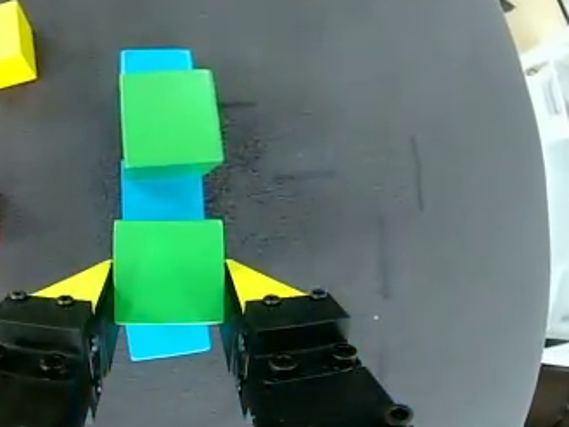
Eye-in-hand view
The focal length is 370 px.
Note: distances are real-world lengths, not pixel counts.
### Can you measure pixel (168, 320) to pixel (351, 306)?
About 4.6 inches

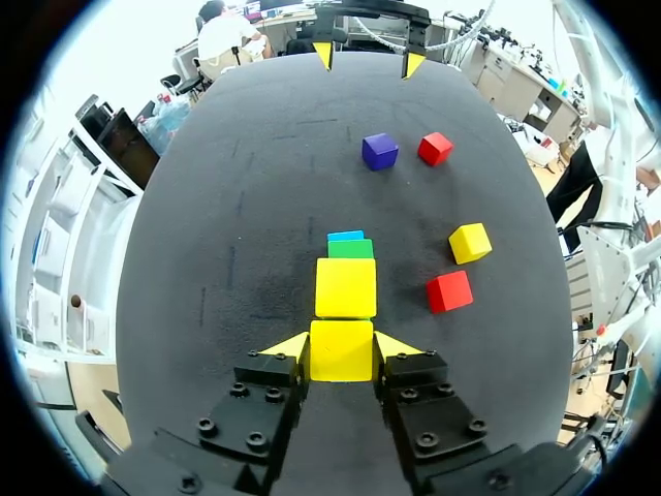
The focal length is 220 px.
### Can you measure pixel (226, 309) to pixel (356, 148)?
About 9.7 inches

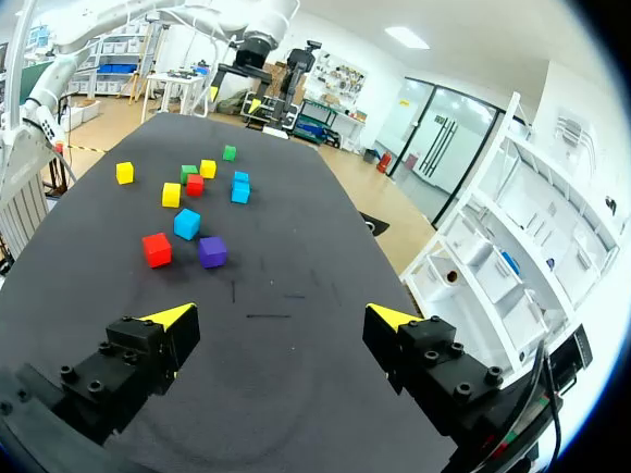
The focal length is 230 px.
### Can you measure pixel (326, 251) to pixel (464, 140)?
About 150.0 inches

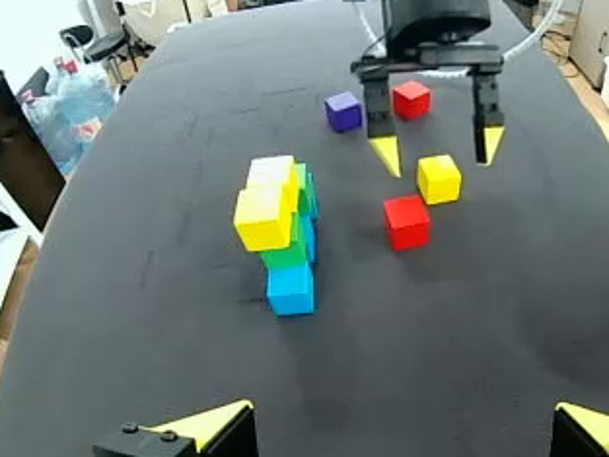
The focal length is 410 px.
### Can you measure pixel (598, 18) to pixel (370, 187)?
About 79.2 inches

